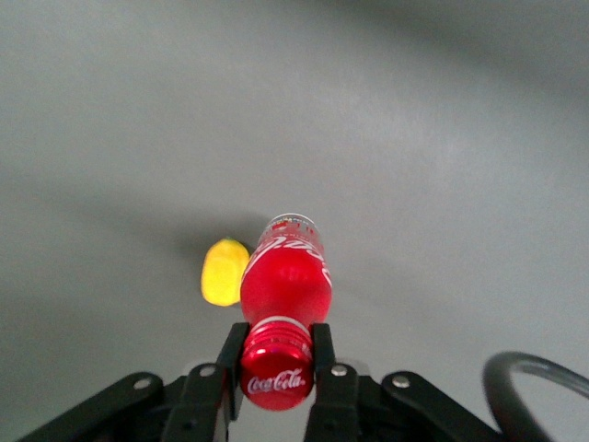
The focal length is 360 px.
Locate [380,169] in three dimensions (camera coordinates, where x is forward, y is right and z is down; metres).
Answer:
(0.415, 0.096, -0.060)

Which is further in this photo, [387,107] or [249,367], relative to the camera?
[387,107]

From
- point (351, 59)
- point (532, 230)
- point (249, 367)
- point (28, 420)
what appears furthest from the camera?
point (28, 420)

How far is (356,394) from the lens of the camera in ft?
0.317

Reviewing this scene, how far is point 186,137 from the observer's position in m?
0.409

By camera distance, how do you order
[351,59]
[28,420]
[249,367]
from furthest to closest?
[28,420] → [351,59] → [249,367]

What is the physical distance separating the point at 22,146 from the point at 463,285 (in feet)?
1.814

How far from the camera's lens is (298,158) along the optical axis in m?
0.413

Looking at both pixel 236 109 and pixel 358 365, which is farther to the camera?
pixel 358 365

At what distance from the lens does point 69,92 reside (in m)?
0.401

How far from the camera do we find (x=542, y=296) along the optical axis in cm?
43.9

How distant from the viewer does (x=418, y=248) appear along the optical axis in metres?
0.430

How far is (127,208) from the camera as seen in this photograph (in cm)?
42.2

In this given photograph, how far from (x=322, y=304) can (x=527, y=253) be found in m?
0.372

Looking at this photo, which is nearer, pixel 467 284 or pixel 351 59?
pixel 351 59

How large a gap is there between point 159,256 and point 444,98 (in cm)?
38.4

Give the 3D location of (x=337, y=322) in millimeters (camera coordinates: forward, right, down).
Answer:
(445, 48, 127)

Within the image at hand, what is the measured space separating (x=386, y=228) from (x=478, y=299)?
149 millimetres

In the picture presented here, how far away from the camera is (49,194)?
0.419 metres

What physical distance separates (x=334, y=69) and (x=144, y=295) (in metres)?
0.353

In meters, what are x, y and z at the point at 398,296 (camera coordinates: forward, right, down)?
(0.439, 0.124, 0.092)

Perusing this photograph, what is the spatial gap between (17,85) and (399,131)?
440 millimetres

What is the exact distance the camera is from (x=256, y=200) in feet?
1.380
